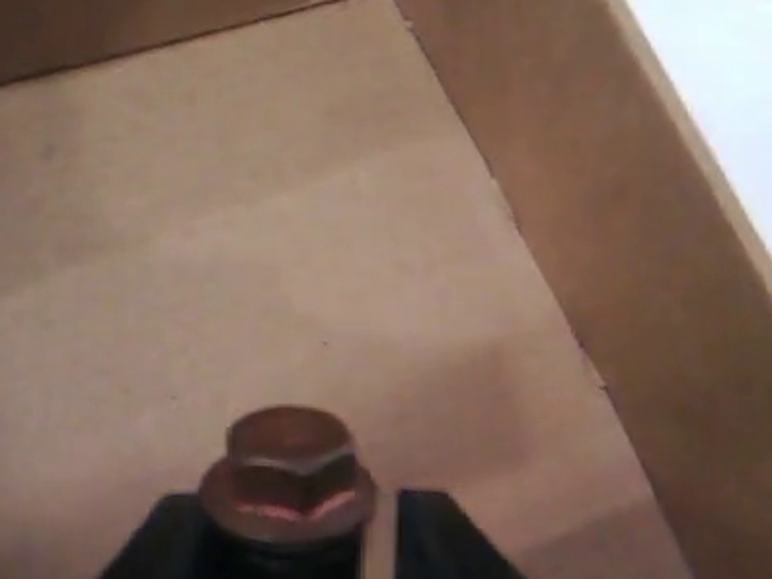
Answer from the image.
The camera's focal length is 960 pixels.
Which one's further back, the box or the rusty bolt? The box, by depth.
